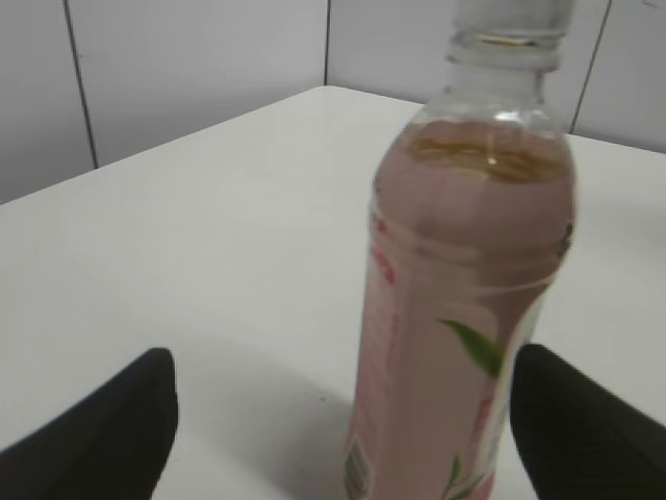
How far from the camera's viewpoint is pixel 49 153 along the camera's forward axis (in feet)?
1.634

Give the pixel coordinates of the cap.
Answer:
[513,20]

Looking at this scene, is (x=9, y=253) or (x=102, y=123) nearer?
(x=9, y=253)

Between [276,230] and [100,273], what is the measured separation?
0.129 meters

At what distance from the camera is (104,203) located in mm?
402

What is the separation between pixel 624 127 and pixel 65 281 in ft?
1.945

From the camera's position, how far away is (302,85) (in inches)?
30.13

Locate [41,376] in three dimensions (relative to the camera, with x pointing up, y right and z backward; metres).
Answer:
(-0.072, -0.150, -0.262)

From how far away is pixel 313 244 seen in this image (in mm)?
391

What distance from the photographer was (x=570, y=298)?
333mm

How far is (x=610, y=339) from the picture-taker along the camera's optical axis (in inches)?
11.97

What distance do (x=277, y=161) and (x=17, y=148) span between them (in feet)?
0.775

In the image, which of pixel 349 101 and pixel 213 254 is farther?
pixel 349 101

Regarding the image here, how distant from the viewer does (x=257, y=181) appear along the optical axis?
465 mm

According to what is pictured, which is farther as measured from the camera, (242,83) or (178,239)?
(242,83)

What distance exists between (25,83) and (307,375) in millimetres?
377

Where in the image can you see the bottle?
(464,302)

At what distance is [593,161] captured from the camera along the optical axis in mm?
556

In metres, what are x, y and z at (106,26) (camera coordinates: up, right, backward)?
(0.204, -0.223, -0.502)
